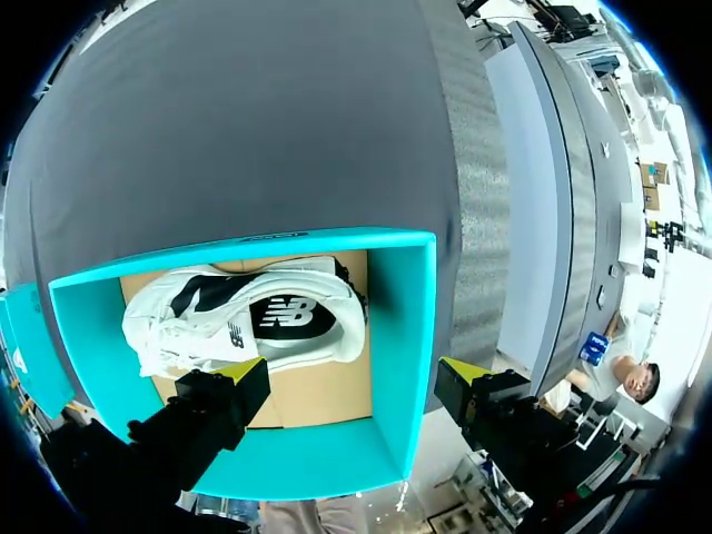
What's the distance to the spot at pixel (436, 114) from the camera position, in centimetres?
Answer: It's 26.5 cm away.
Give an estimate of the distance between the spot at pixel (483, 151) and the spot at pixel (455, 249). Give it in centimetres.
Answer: 17.1 cm or so.
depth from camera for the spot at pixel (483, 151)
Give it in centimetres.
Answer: I'd say 29.5 cm.
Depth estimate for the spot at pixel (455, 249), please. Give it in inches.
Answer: The camera is 12.2 in from the spot at pixel (455, 249).
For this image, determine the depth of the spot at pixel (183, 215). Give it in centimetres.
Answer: Approximately 22.1 cm.
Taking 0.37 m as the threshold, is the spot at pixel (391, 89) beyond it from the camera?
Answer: no
